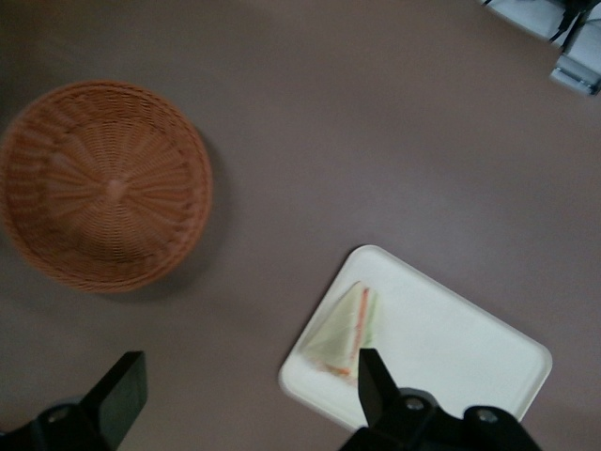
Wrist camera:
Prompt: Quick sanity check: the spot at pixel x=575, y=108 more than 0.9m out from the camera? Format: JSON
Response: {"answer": false}

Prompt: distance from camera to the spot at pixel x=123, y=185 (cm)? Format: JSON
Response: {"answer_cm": 53.7}

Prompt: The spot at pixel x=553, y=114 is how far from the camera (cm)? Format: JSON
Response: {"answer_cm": 57.6}

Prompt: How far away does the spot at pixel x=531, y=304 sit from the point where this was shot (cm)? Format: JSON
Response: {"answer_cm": 58.1}

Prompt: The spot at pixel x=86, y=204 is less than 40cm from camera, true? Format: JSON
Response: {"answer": false}

